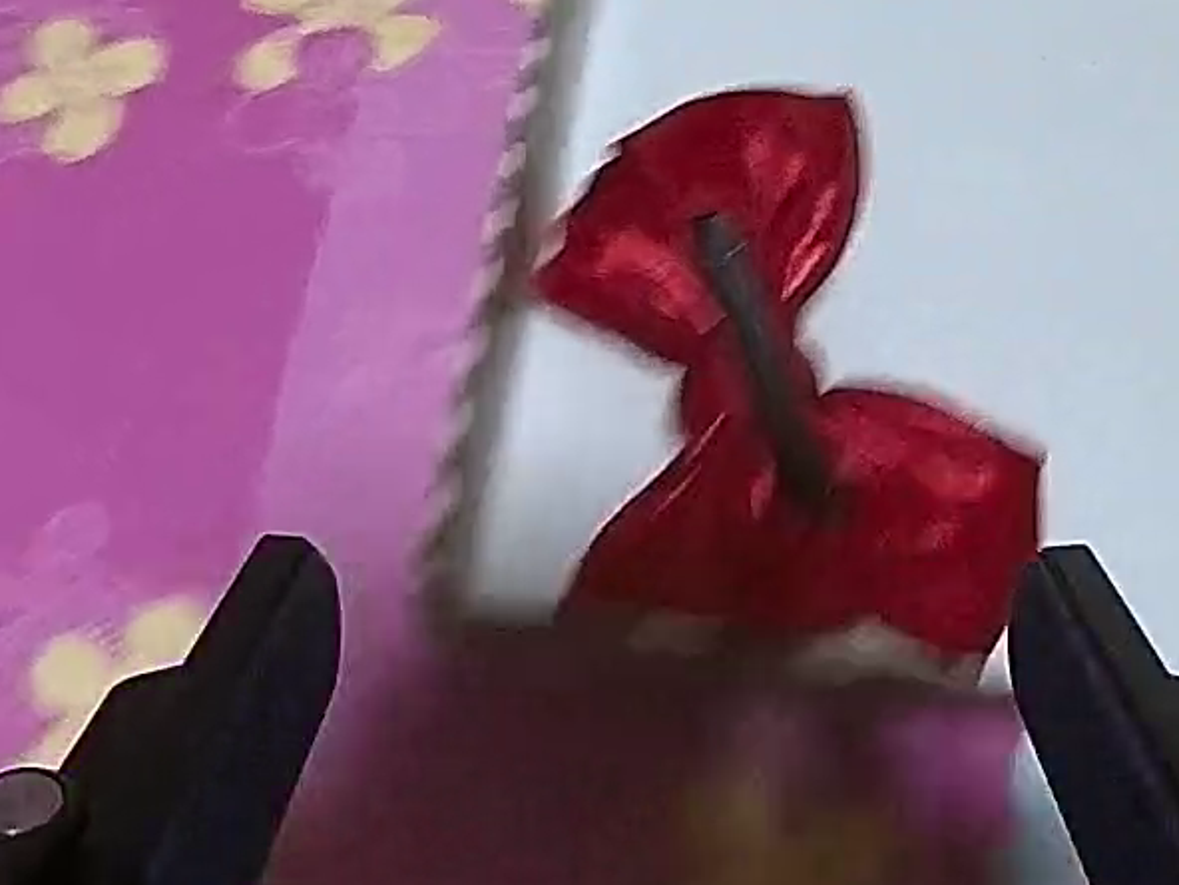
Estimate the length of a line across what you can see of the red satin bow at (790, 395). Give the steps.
True size: about 9.4 cm
Endpoints: (761, 91), (813, 635)
Size in the image = sqrt((813 - 761)^2 + (635 - 91)^2) = 546 px
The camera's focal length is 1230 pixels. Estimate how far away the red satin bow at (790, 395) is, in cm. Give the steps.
Depth = focal length * true size / size in the image = 1230 * 9.4 / 546 = 21.2 cm
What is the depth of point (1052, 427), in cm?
22.1
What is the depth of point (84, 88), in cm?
24.2
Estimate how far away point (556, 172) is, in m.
0.234
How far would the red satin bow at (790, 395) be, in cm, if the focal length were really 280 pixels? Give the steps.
Depth = focal length * true size / size in the image = 280 * 9.4 / 546 = 4.8 cm
